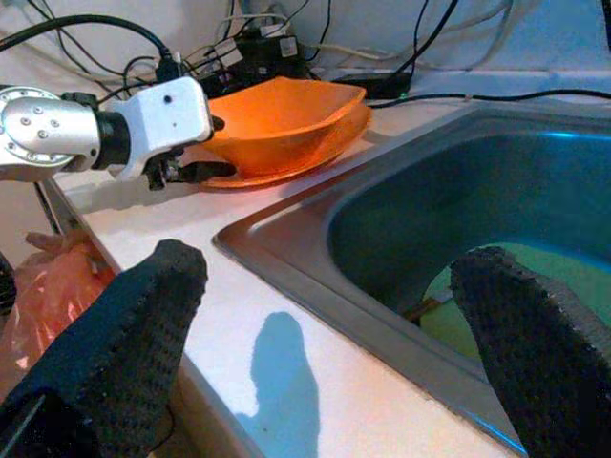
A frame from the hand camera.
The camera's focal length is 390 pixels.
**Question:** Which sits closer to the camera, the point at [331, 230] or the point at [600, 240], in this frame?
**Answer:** The point at [331, 230]

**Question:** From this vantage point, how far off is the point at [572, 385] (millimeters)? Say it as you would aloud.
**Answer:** Sixty-four millimetres

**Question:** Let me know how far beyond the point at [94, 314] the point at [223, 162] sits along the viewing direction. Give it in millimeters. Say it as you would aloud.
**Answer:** Three hundred four millimetres

